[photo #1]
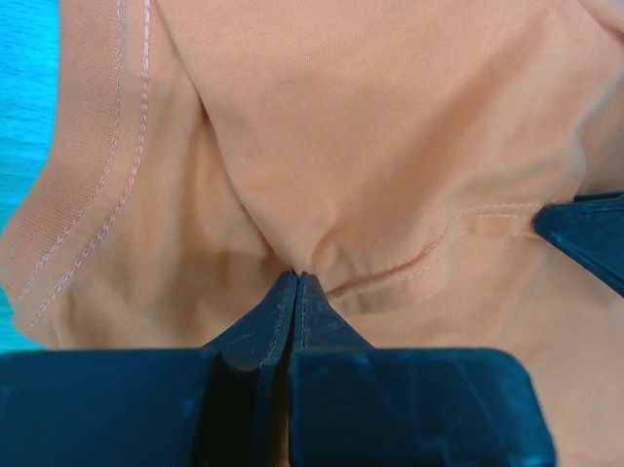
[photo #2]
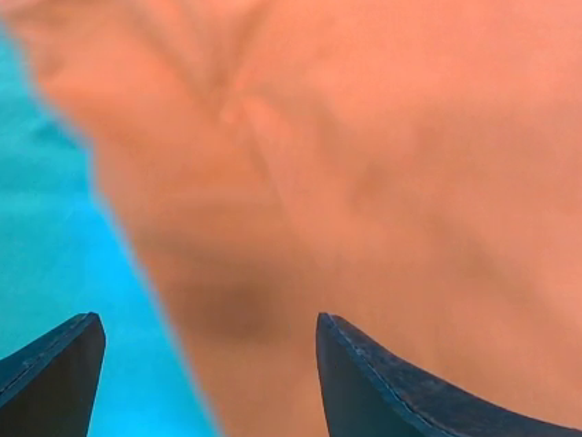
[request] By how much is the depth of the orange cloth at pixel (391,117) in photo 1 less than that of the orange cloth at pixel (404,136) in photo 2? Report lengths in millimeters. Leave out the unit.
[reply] 51
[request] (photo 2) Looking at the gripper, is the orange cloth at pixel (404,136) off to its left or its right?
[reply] right
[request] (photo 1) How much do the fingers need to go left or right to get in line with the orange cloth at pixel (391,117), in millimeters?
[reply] right by 35
